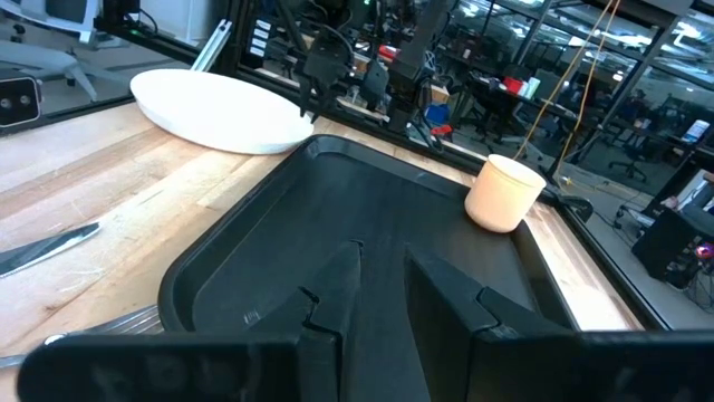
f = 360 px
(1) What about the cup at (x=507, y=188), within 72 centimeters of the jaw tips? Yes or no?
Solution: yes
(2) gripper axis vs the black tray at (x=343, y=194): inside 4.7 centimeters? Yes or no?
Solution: no
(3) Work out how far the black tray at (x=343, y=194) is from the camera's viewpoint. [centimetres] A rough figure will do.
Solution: 46
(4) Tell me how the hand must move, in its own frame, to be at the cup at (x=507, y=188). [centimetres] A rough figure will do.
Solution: right: 19, then down: 10, then forward: 37
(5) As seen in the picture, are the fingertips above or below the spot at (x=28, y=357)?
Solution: above
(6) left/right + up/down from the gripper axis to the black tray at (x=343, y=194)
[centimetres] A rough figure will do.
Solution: left: 3, then down: 10
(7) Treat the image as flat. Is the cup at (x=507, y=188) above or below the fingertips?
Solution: above
